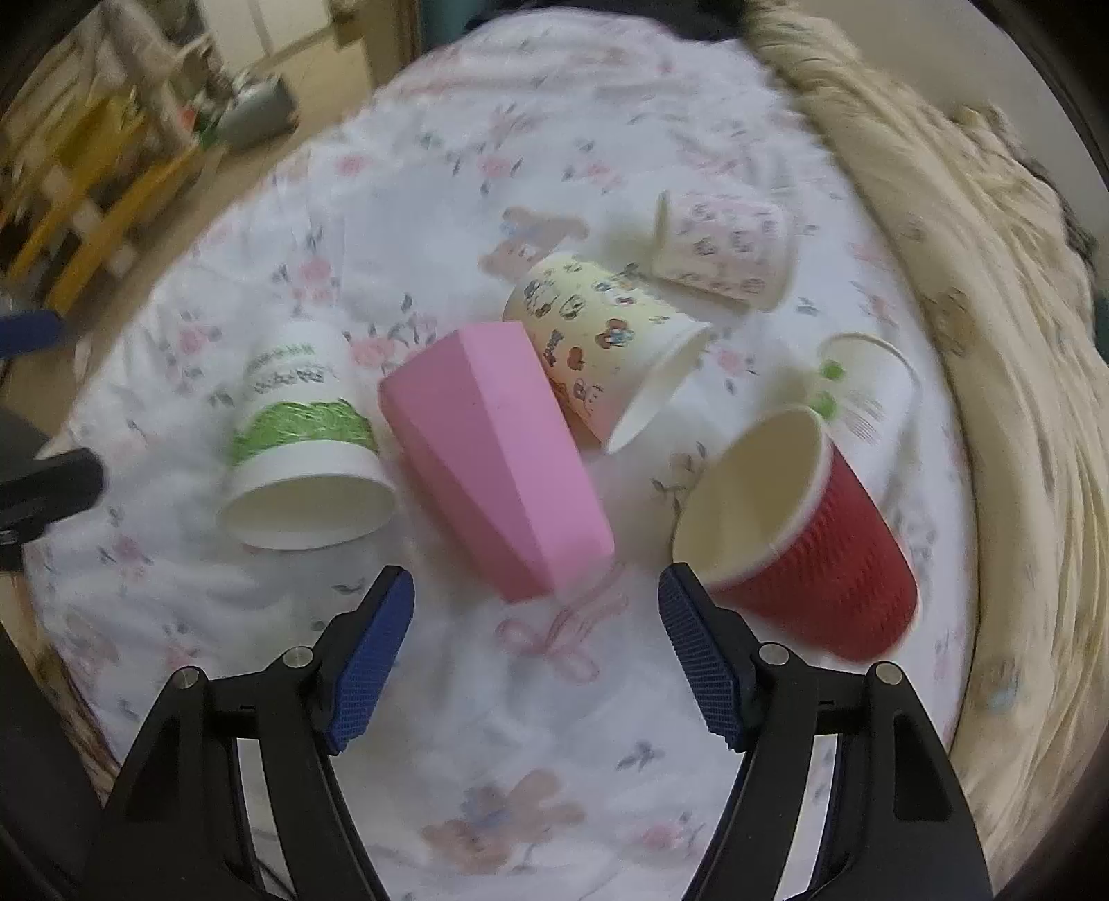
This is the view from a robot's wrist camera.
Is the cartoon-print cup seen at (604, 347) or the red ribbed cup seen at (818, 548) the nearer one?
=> the red ribbed cup
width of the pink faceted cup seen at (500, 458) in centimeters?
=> 5.7 centimetres
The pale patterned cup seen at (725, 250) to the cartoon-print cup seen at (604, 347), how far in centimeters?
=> 10.5 centimetres
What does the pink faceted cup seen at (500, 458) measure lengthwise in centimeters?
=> 9.4 centimetres
